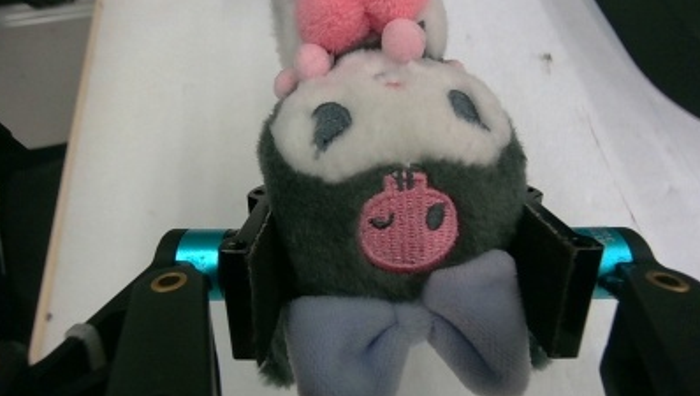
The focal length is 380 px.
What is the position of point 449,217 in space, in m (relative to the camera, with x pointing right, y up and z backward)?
(0.016, -0.003, -0.063)

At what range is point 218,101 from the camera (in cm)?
21.3

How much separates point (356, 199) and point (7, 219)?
40.9 cm

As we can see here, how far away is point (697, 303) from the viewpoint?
0.061m

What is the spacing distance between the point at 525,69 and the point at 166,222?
0.204 m

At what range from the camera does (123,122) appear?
0.212m

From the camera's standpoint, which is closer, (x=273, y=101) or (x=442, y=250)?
(x=442, y=250)

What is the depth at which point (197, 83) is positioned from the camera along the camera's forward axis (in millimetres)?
219

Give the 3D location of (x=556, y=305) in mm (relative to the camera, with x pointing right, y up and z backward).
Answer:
(39, -20, -72)

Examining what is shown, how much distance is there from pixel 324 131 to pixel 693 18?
26.6 cm

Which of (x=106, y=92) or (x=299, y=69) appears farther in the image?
(x=106, y=92)

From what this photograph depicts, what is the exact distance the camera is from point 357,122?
6.2cm

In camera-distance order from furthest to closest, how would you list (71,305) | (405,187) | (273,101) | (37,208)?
(37,208) → (273,101) → (71,305) → (405,187)

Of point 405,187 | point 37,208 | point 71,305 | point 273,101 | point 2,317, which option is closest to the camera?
point 405,187

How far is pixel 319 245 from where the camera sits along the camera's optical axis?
0.214ft

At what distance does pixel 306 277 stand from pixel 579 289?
0.166 ft

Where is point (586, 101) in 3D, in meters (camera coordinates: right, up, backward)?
(0.123, 0.050, -0.197)

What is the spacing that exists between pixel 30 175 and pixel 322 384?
42.7cm

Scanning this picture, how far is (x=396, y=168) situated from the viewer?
6.1cm

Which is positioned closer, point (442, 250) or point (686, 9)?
point (442, 250)

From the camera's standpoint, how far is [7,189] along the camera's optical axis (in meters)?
0.351

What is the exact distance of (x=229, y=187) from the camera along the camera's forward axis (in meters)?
0.191

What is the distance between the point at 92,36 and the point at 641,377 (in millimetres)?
311
